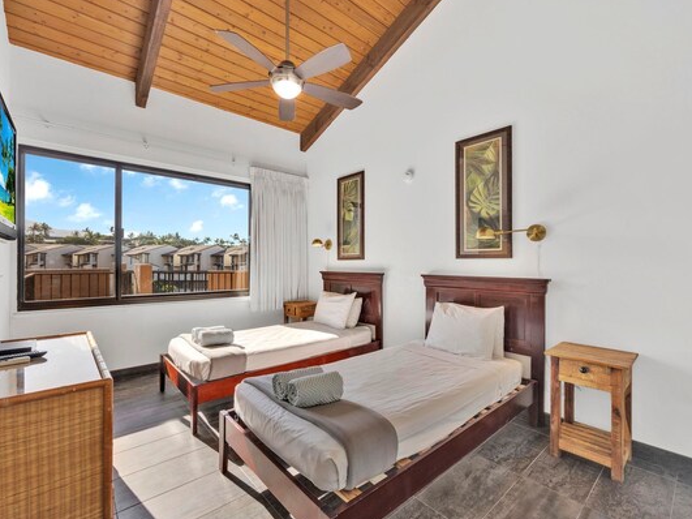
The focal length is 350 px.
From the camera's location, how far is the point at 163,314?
13.8 ft

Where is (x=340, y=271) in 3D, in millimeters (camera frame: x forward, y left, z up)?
(4718, 70, -172)

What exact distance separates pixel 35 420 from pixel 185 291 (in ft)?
10.8

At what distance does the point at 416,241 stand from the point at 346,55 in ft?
6.67

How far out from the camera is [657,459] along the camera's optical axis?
7.38ft

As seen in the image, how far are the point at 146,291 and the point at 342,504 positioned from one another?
12.2 ft

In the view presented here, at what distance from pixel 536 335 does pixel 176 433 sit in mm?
2958

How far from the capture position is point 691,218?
7.14 ft

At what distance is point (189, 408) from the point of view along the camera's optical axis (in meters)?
3.08

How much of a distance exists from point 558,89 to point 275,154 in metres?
3.63

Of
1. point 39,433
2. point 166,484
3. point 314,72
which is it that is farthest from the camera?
point 314,72

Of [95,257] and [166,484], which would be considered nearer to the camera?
[166,484]

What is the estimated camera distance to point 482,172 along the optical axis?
321cm

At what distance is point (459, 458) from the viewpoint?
2.00 m

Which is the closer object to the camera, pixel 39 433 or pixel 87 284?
pixel 39 433

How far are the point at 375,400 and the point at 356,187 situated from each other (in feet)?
10.3

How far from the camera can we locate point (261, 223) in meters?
4.87

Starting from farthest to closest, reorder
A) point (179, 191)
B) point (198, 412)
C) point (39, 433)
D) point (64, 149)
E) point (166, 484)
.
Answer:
point (179, 191)
point (64, 149)
point (198, 412)
point (166, 484)
point (39, 433)

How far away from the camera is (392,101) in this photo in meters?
4.13

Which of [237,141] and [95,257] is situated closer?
[95,257]

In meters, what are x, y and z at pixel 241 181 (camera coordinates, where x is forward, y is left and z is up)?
(4.90, 1.47, 1.09)

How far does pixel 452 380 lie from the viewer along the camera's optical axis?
2323mm

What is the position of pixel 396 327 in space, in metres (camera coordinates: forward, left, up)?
(4.04, -0.60, -0.80)
